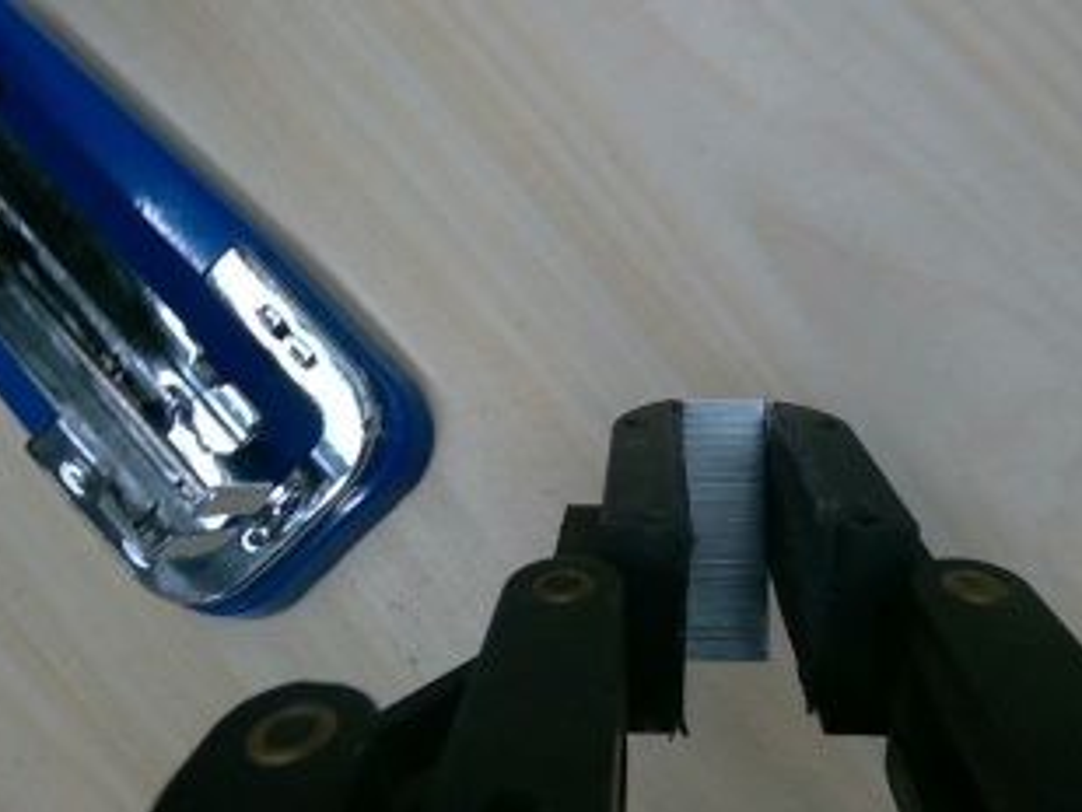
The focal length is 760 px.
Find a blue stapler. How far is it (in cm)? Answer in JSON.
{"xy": [229, 421], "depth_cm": 13.0}
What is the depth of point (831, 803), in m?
0.138
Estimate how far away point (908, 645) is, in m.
0.072
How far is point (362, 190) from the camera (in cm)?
15.0
